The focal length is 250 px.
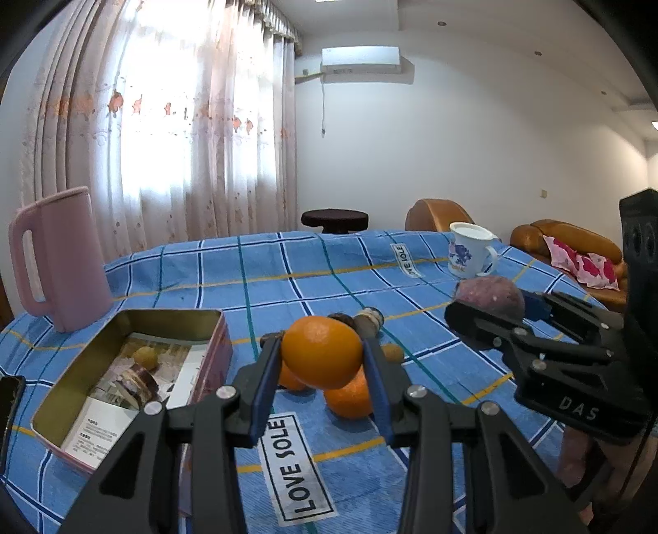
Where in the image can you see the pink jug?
(62,263)

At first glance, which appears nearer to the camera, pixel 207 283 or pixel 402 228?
pixel 207 283

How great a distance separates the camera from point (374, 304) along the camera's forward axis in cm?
35.6

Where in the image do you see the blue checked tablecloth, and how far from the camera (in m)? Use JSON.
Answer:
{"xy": [263, 279], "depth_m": 0.419}

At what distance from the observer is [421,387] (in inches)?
3.04

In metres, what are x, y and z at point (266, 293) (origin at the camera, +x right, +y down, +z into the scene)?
(-0.086, 0.019, 0.383)

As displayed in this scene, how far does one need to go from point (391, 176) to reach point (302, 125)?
1.089 meters

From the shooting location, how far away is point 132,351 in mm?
229

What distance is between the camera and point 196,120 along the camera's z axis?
107.9 centimetres

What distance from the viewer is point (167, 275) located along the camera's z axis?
15.35 inches

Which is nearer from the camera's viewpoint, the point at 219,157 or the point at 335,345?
the point at 335,345

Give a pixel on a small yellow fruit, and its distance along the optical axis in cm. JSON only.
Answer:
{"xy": [145, 356], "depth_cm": 20.4}

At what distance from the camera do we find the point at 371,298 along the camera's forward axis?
0.373m

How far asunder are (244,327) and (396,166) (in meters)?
2.479

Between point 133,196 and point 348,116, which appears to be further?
point 348,116

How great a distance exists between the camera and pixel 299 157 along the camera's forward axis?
7.987ft

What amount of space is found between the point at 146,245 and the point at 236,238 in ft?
2.921

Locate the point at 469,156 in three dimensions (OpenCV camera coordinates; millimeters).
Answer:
(1529, -1286, 2037)

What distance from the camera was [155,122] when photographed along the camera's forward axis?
0.842 metres

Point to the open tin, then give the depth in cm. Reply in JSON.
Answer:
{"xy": [123, 325], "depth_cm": 23.5}

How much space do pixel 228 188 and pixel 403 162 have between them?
1.727 metres
